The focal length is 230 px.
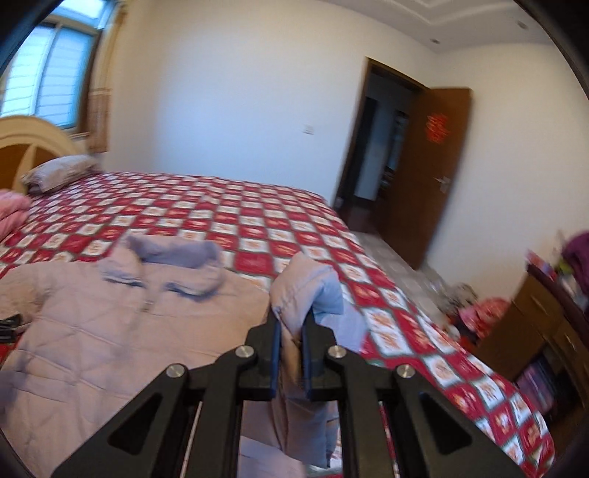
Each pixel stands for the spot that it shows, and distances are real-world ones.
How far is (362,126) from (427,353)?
403.5 cm

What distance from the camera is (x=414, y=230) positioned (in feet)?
7.145

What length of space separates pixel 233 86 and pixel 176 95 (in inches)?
21.94

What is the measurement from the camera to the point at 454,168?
1.574m

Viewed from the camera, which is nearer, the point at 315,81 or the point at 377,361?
the point at 377,361

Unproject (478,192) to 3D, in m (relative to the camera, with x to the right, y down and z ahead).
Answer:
(1.665, -0.509, 1.404)

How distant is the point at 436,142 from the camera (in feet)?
5.757

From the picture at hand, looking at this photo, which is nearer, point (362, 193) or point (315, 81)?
point (315, 81)

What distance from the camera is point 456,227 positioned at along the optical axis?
1677 mm

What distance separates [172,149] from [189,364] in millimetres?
2195

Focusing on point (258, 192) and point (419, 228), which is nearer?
point (258, 192)

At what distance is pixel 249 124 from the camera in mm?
1903

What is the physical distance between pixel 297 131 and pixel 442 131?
151.4 cm

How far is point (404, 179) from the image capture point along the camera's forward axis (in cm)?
235.3

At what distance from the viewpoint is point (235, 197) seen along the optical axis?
1.093 meters

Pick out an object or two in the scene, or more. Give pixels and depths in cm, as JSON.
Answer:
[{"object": "jacket", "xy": [110, 324], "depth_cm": 27.2}]

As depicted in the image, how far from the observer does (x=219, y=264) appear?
45.4 cm

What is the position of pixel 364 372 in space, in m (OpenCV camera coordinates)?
(0.026, 0.042, 0.066)
